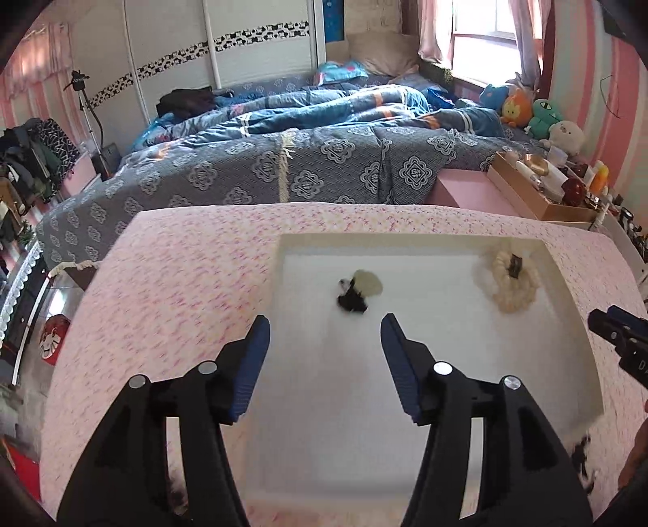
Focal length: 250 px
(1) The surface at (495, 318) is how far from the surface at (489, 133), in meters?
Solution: 0.854 m
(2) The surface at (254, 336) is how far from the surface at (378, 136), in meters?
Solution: 0.638 m
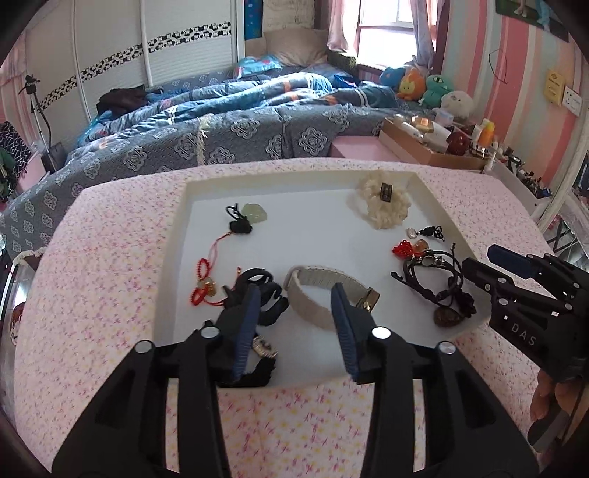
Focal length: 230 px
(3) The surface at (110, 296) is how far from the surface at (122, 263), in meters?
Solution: 0.047 m
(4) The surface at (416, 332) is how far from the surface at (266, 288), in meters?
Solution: 0.148 m
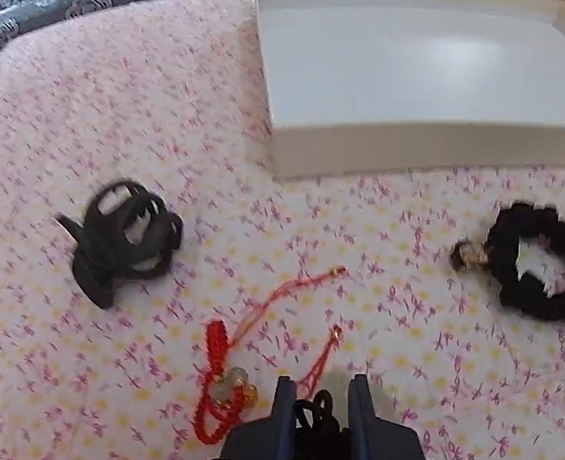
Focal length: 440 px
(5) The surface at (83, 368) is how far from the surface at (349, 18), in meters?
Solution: 0.343 m
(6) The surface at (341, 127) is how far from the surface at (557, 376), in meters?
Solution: 0.148 m
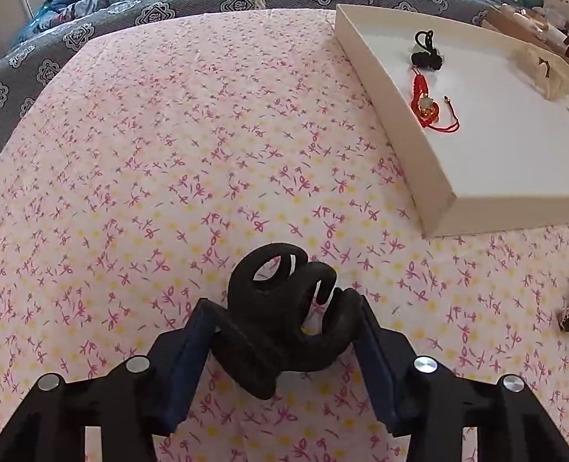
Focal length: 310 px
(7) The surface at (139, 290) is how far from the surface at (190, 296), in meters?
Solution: 0.025 m
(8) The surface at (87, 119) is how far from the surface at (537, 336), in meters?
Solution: 0.331 m
